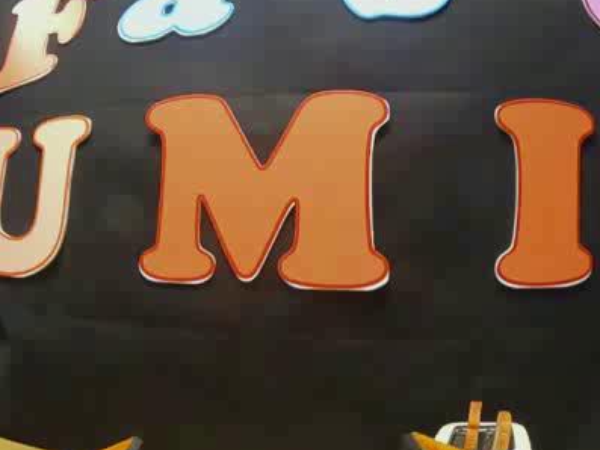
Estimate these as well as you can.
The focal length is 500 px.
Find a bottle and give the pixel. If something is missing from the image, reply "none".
none

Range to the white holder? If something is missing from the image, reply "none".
Approx. 50.5 cm.

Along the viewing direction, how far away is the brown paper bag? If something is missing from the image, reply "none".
none

